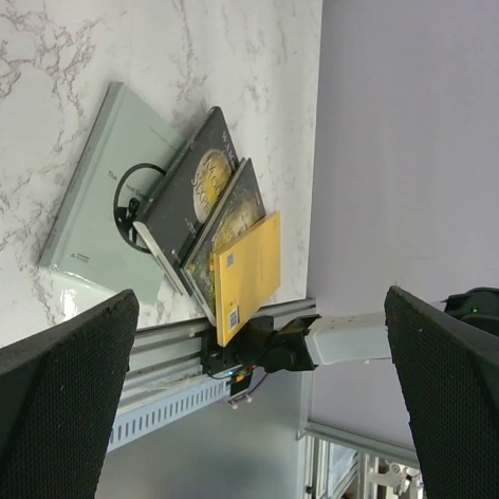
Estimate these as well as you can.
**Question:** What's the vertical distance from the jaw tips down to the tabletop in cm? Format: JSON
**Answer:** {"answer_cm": 31.9}

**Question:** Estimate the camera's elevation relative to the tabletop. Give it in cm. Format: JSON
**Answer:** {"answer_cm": 39.8}

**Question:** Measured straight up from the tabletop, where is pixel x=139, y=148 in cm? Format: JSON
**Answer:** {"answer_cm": 2.1}

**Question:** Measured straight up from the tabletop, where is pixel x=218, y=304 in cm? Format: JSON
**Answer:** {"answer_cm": 3.5}

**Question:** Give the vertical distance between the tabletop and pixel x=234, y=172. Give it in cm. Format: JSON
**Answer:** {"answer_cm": 3.2}

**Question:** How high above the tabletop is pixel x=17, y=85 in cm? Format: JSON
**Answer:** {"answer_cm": 0.0}

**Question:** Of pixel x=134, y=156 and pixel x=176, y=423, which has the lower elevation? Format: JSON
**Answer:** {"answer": "pixel x=176, y=423"}

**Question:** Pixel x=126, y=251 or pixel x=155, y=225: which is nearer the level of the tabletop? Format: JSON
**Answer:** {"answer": "pixel x=126, y=251"}

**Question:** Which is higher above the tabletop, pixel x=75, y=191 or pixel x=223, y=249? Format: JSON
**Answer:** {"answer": "pixel x=223, y=249"}

